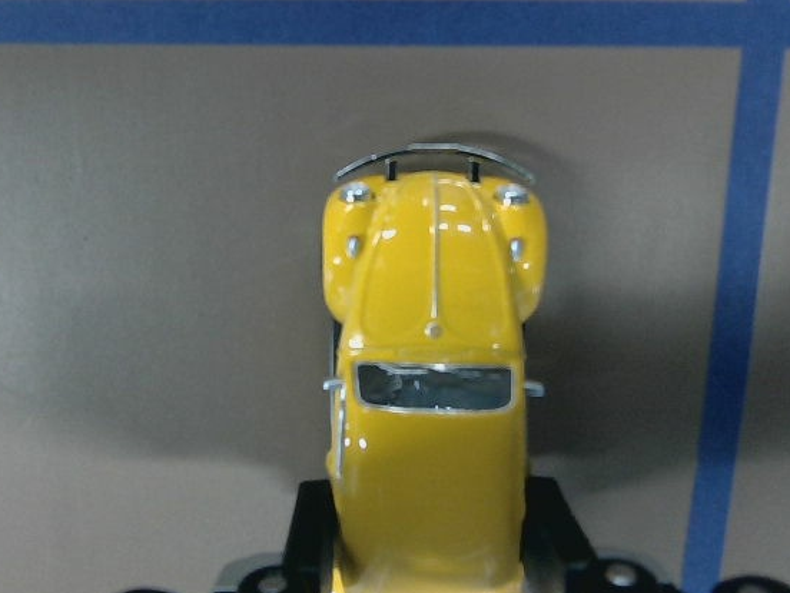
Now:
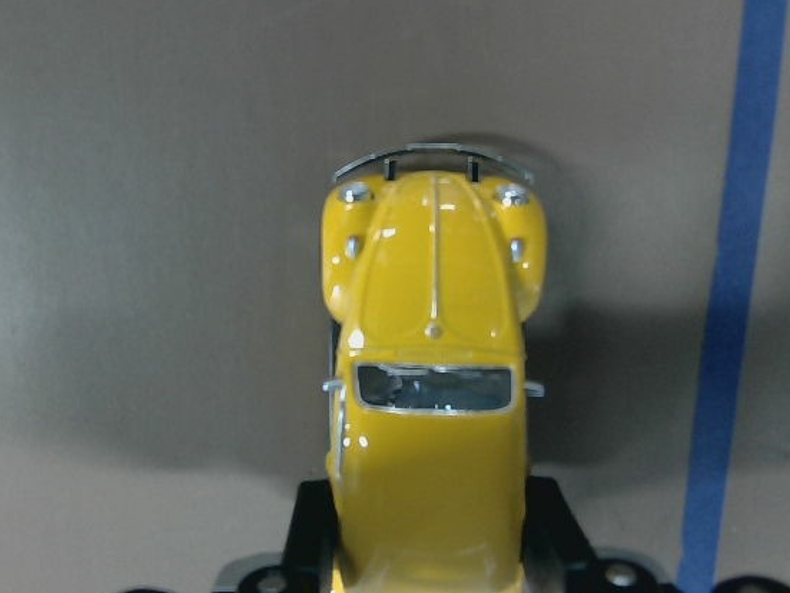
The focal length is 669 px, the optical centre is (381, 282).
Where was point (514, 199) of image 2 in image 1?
moved
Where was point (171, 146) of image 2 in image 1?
[190, 338]
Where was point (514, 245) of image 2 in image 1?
moved
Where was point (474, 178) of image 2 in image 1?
moved
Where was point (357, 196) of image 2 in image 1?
moved
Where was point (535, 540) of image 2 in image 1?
on the gripper
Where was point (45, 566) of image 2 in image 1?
out of view
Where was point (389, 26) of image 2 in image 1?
hidden
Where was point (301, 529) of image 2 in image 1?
on the gripper
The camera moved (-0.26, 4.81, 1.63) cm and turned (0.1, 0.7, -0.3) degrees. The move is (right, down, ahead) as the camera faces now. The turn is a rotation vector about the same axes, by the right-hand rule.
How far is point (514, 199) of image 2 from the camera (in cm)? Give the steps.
Match in image 1: it moved, so can't triangulate
Estimated depth ≈ 14.1 cm
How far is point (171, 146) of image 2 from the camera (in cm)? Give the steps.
Match in image 1: (190, 338)
Lens distortion: small
Corrected for the turn = (190, 338) rotated by (-0.1, -0.7, 0.3) degrees = (181, 338)
Shift in y = 338 - 146 = 192 px
Pixels from centre = 338 - 282 = 56 px
Depth = (focal length × move down - pixels from centre × move ahead) / shift = (669 × 4.81 - 56 × 1.63) / 192 = (3217.89 - 91.28) / 192 = 3126.61 / 192 = 16.3 cm
